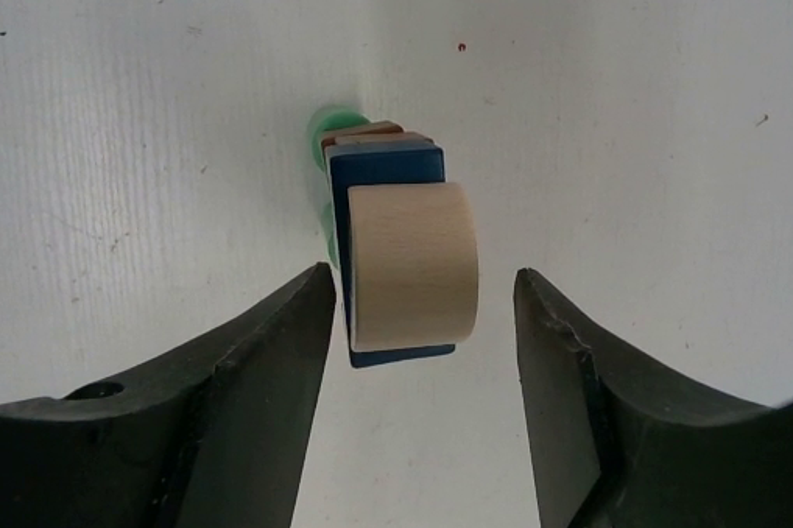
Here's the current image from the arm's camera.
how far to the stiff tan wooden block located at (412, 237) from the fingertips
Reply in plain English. The fingertips are 1.2 centimetres from the stiff tan wooden block located at (412, 237).
